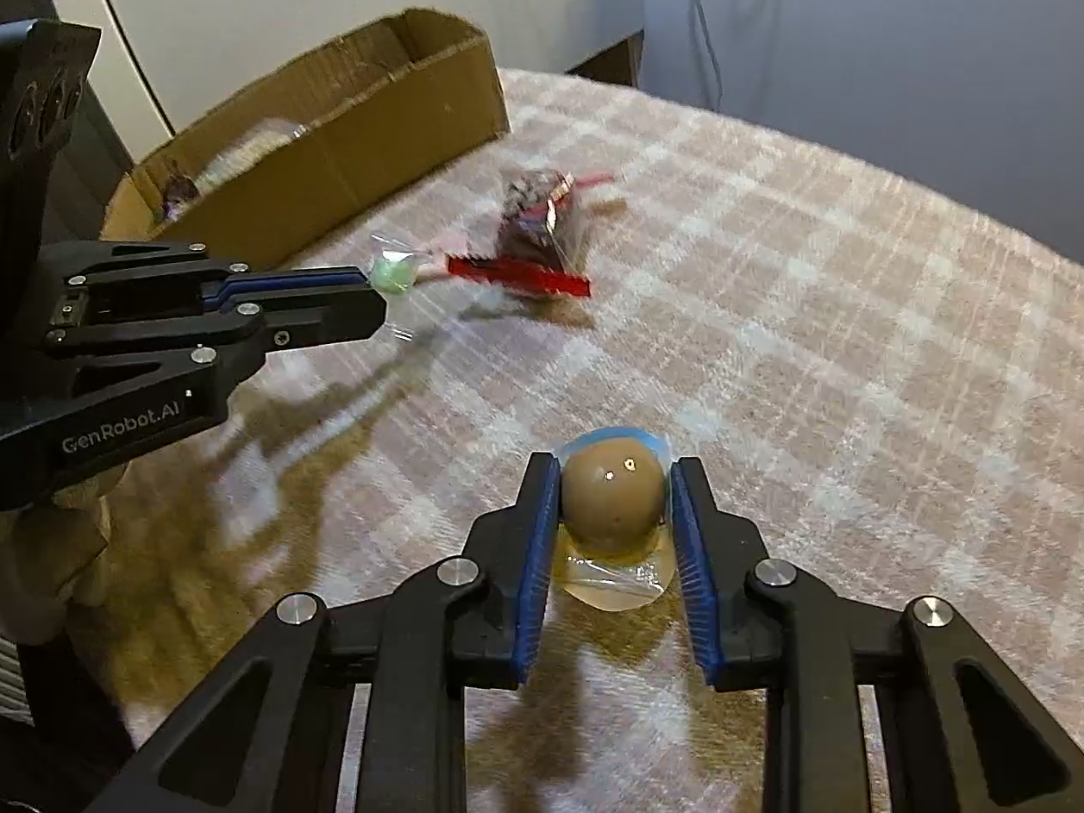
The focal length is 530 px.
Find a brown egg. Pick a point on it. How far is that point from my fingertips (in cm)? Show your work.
Where the fingertips would meet: pixel (612, 485), depth ≈ 12.9 cm
Brown egg: pixel (612, 483), depth ≈ 11.5 cm
Ahead = object depth - fingertip depth = 11.5 - 12.9 = -1.4 cm
Right of the fingertips ≈ 0.0 cm
Down from the fingertips ≈ -0.5 cm
Distance = sqrt(ahead^2 + right^2 + down^2) = sqrt((-1.4)^2 + 0.0^2 + (-0.5)^2) = 1.5 cm
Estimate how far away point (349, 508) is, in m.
0.159
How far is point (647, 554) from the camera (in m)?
0.119
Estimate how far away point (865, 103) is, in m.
0.580
